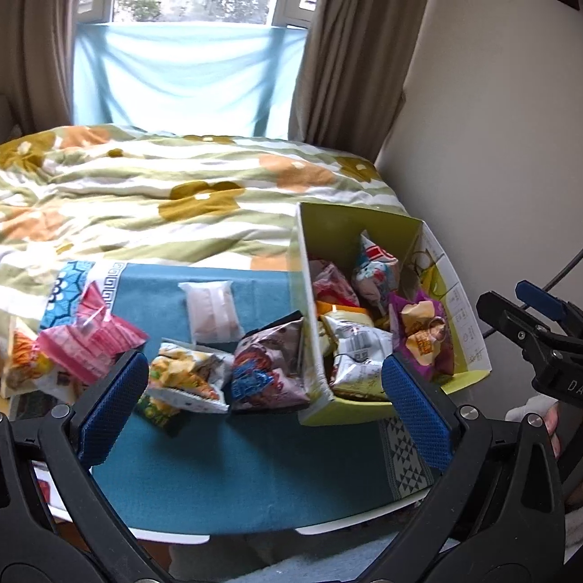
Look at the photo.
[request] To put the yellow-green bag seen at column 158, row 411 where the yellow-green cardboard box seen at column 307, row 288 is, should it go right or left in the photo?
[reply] right
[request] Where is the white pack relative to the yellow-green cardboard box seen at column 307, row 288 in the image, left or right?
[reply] left
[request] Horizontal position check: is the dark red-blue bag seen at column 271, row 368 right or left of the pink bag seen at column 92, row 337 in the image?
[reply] right
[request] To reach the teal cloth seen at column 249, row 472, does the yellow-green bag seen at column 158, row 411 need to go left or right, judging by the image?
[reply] right
